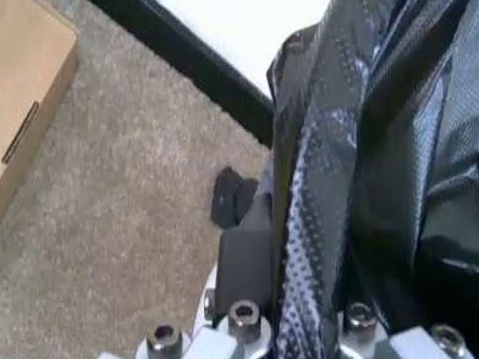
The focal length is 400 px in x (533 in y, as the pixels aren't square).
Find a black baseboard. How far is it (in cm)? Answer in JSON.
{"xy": [132, 10], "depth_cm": 43.7}
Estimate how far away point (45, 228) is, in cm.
36.7
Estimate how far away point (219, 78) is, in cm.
46.7
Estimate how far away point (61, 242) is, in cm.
37.1
